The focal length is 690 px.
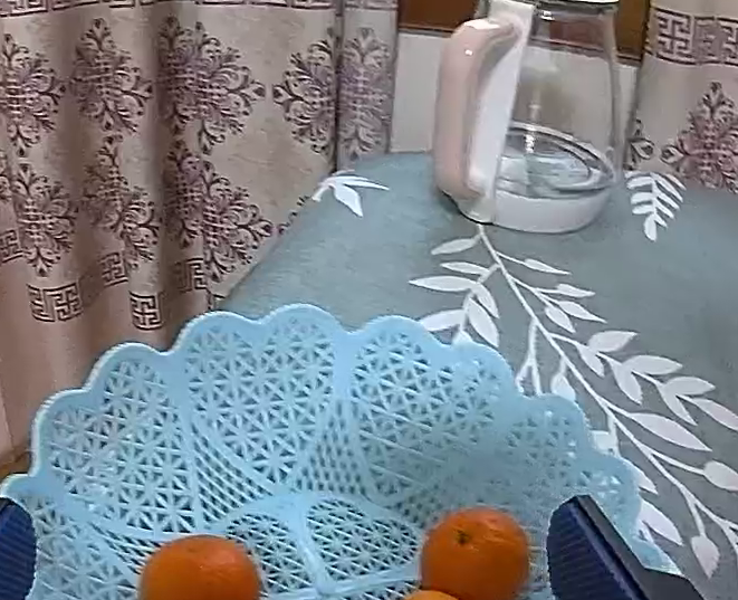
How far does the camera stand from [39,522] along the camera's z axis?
190mm

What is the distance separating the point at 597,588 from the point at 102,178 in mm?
801

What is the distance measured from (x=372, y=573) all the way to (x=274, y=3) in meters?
0.585

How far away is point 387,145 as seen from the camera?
771mm

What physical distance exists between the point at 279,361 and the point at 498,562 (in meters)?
0.126

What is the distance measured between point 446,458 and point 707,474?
0.141m

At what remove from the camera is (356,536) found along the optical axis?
0.257 m

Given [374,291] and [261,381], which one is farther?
[374,291]

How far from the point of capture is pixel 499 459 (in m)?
0.275

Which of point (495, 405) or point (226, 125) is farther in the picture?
point (226, 125)

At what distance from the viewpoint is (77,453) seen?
0.220 meters

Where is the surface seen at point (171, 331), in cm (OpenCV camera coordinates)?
(-25.6, 4.0, 86.9)

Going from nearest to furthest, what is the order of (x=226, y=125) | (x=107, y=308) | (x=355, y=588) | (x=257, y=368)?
1. (x=355, y=588)
2. (x=257, y=368)
3. (x=226, y=125)
4. (x=107, y=308)

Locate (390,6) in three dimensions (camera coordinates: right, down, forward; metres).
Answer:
(0.028, -0.308, 0.678)

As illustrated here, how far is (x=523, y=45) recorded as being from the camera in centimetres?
45.7

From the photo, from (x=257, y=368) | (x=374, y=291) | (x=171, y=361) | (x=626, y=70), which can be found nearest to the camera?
(x=171, y=361)

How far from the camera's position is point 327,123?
713mm

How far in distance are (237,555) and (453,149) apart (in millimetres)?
338

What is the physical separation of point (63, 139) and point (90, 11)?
0.517 feet

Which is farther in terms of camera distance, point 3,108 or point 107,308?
point 107,308

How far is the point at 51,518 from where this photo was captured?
0.198 metres

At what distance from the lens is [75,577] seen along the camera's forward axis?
0.191 meters

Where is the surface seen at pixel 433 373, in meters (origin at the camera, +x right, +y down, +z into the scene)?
(0.028, 0.031, 0.294)
